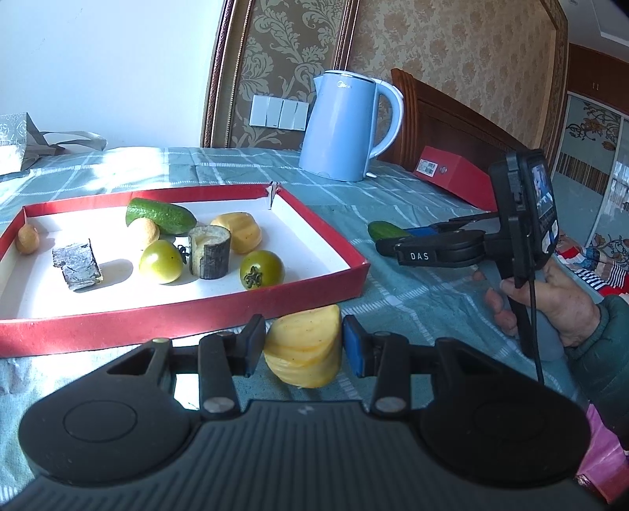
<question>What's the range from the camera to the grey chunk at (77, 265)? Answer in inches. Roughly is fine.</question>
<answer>~6 in.</answer>
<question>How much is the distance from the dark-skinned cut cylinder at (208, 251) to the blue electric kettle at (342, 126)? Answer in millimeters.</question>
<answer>~452 mm.</answer>
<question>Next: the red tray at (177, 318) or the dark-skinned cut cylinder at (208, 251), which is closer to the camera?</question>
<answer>The red tray.</answer>
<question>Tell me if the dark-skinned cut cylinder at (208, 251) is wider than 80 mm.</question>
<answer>No.</answer>
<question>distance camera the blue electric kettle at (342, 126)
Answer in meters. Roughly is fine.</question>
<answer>~0.56 m.</answer>
